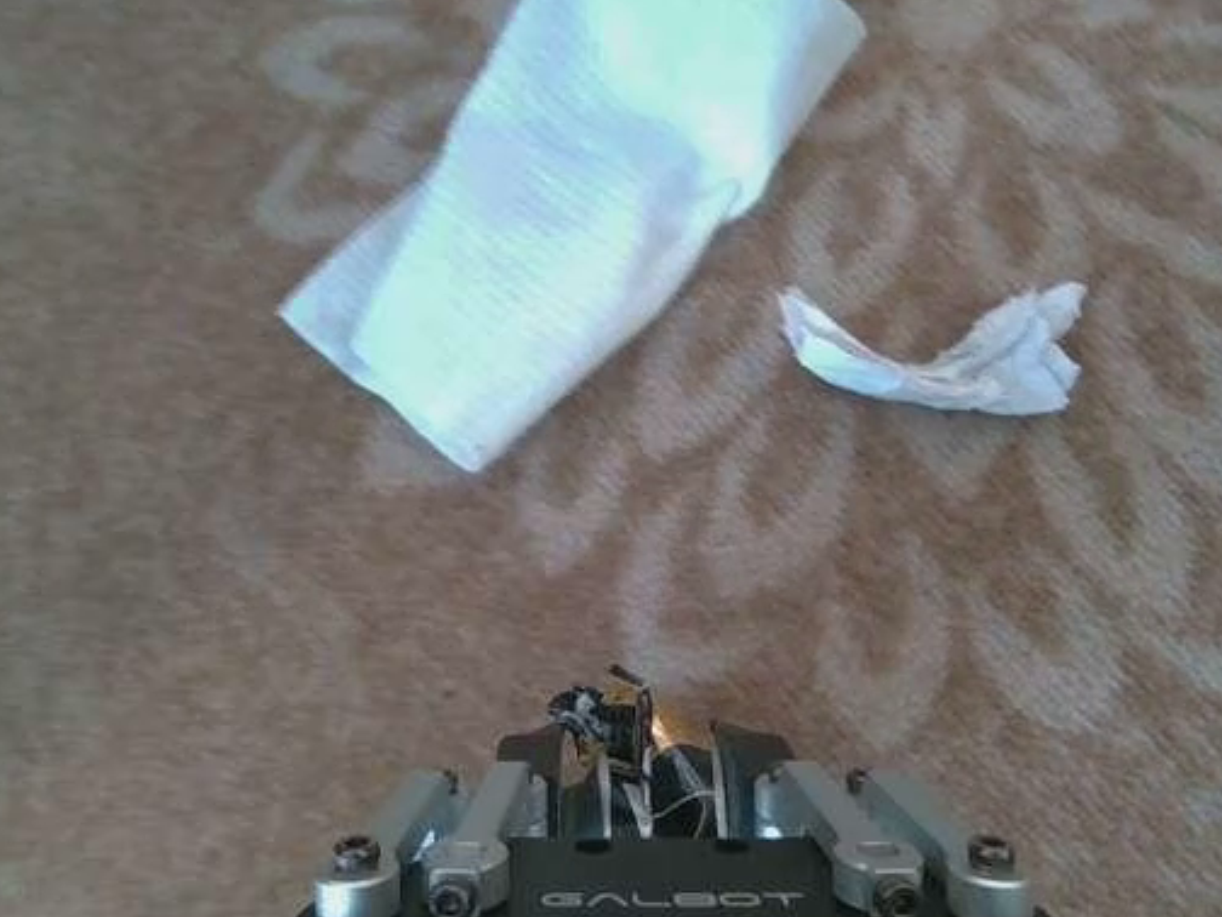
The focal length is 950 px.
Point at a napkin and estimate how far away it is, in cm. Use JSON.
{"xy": [568, 192], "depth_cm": 26.5}
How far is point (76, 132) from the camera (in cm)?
32.1
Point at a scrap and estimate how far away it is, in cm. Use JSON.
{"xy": [1002, 379], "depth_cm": 25.0}
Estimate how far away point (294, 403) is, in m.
0.285
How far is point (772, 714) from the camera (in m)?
0.246
